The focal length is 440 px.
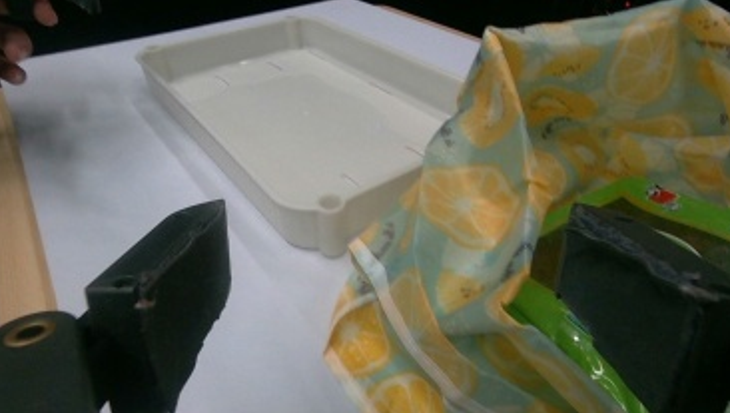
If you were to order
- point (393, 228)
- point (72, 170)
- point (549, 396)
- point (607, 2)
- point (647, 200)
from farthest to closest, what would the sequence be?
1. point (607, 2)
2. point (72, 170)
3. point (647, 200)
4. point (393, 228)
5. point (549, 396)

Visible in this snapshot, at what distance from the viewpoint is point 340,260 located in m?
0.259

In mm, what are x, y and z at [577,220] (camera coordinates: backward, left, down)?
(-91, -44, 3)

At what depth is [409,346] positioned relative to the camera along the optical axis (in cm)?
16.1

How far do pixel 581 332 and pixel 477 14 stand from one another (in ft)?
5.112

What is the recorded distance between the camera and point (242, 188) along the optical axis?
11.85 inches

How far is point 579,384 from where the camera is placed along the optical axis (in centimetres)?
12.4

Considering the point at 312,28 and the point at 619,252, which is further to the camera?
the point at 312,28

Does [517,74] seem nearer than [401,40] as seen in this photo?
Yes

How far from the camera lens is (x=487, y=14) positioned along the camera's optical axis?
5.009 ft

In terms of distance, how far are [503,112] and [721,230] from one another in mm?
135

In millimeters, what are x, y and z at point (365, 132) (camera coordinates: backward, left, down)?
(-370, -1, -63)

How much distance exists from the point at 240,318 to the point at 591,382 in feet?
0.546

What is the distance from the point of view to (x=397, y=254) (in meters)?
0.184

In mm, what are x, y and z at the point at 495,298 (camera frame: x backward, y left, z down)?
(-134, -40, 28)

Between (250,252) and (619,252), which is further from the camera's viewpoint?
(250,252)

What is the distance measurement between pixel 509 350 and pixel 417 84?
311mm

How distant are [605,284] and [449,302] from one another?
2.99 inches

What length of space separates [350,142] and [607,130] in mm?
184

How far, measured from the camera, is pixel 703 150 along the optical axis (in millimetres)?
259

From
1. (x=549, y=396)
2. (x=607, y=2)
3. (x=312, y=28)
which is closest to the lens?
(x=549, y=396)

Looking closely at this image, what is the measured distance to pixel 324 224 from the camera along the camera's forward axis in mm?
242

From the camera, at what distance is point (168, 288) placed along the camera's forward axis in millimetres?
63
